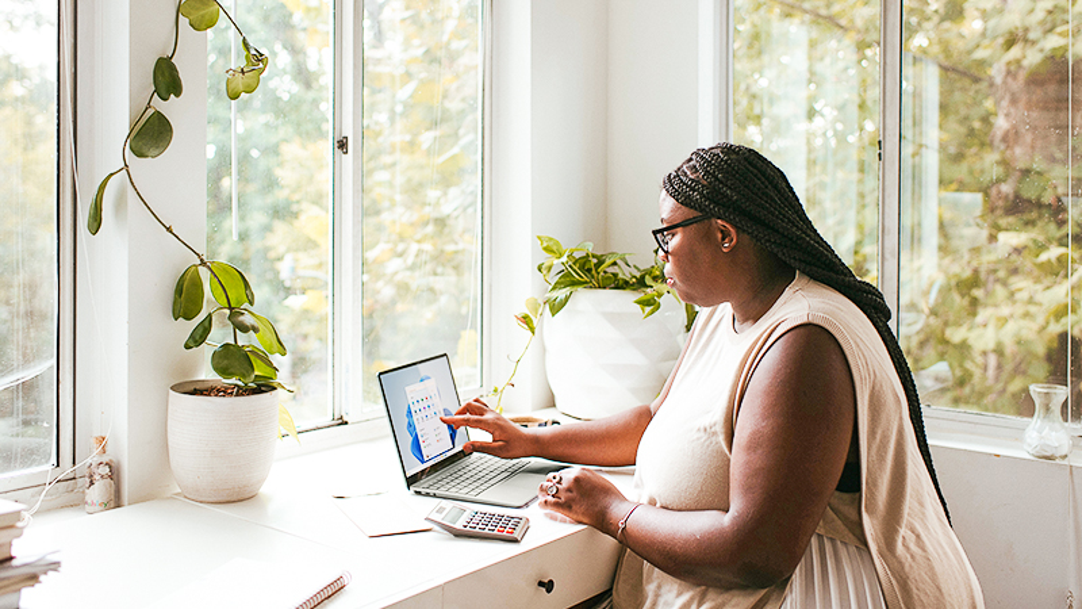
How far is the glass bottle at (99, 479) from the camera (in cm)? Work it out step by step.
Opposite edges: (100, 435), (100, 511)
Real span ~ 13.7 cm
Span in the image = 511 - 435 = 76 px
Focal length ~ 740 px
Depth = focal length * real span / span in the image = 740 * 13.7 / 76 = 133.4 cm
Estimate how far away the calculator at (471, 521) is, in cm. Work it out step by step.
Opposite edges: (427, 514), (525, 533)
Real span ~ 16.6 cm
Span in the image = sqrt((525 - 427)**2 + (533 - 514)**2) = 100 px
Depth = focal length * real span / span in the image = 740 * 16.6 / 100 = 122.8 cm
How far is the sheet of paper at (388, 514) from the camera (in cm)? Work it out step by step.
Opposite edges: (334, 498), (432, 527)
Real span ~ 18.1 cm
Span in the image = sqrt((432 - 334)**2 + (527 - 498)**2) = 102 px
Depth = focal length * real span / span in the image = 740 * 18.1 / 102 = 131.3 cm
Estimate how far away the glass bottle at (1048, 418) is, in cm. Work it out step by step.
Opposite edges: (1048, 383), (1047, 459)
Real span ~ 16.5 cm
Span in the image = sqrt((1048 - 1047)**2 + (459 - 383)**2) = 76 px
Depth = focal length * real span / span in the image = 740 * 16.5 / 76 = 160.7 cm
